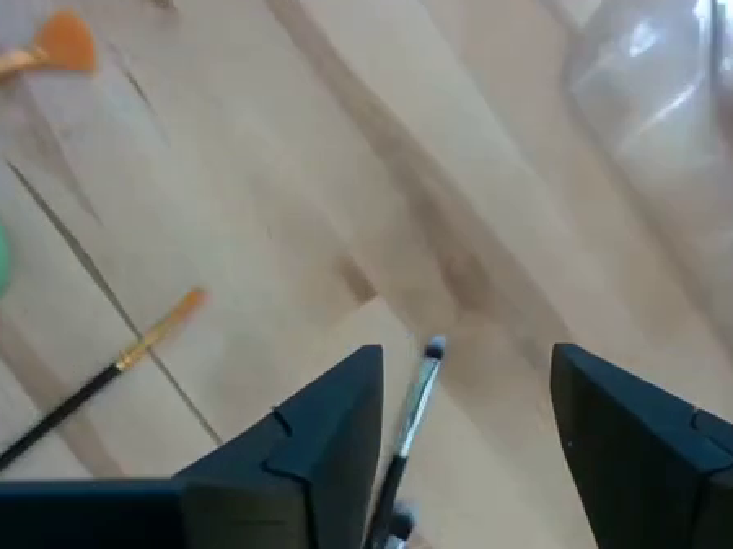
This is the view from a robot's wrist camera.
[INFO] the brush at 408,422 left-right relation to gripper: left
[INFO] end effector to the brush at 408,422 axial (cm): 9.1
